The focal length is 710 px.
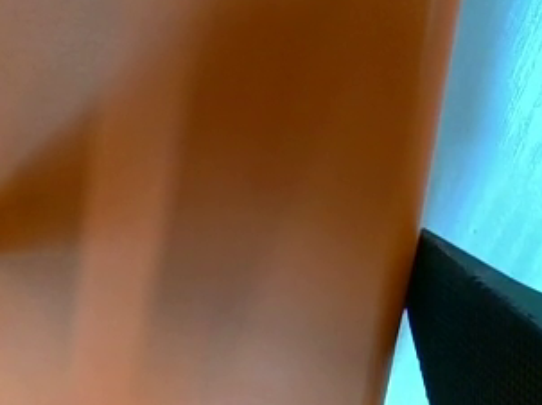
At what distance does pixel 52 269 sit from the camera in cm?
14.2

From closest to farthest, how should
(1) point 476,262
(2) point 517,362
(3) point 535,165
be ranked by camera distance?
1. (2) point 517,362
2. (1) point 476,262
3. (3) point 535,165

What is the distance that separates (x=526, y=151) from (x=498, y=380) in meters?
0.083

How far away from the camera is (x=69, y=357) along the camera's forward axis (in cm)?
14.9

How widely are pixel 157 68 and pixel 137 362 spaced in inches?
2.46

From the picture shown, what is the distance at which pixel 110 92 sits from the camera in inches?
4.90

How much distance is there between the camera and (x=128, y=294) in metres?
0.140

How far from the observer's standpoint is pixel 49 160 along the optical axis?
133 mm

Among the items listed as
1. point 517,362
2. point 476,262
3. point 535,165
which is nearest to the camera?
point 517,362

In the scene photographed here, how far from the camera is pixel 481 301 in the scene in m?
0.115

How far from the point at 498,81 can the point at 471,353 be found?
7.7cm

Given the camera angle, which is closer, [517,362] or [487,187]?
[517,362]

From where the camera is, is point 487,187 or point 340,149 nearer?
point 340,149

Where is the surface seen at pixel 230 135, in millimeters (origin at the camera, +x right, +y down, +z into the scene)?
(-7, -12, 123)

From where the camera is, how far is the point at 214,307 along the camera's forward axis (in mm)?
137

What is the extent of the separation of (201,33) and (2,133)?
47mm

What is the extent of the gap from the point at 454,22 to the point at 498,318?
46 millimetres

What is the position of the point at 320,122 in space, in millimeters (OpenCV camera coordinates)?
(8, -14, 119)

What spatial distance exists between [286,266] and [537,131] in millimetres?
80

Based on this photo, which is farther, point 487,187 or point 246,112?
point 487,187

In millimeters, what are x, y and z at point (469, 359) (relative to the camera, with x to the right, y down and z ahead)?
(32, 25, 120)

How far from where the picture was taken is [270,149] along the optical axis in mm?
122

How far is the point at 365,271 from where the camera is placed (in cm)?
12.8
